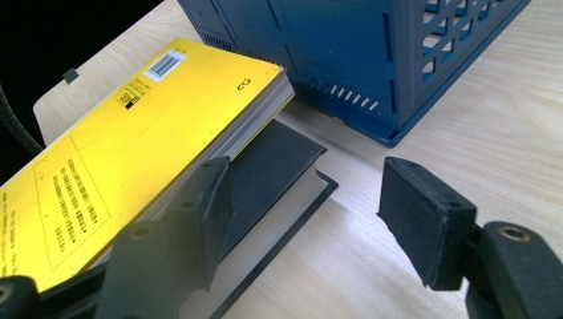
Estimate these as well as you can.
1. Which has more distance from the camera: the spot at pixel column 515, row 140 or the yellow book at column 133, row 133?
The yellow book at column 133, row 133.
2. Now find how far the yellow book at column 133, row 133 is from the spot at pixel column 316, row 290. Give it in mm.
144 millimetres.
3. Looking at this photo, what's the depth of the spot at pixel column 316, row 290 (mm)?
144 millimetres.
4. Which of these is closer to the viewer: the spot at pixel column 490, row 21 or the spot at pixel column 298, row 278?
The spot at pixel column 298, row 278.
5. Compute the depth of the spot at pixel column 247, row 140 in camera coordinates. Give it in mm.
160 millimetres.
